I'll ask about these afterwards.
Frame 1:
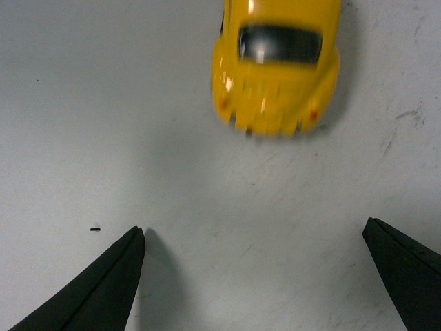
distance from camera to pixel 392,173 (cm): 10.7
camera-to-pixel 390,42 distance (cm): 11.6
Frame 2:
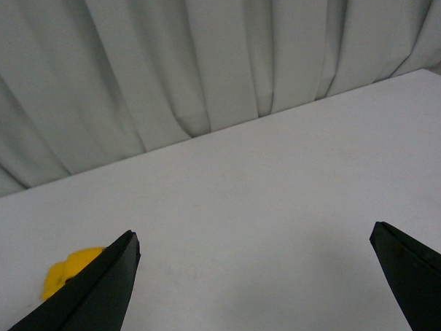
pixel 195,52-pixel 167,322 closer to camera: pixel 167,322
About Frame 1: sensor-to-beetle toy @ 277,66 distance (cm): 8.7
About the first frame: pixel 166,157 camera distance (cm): 10.8
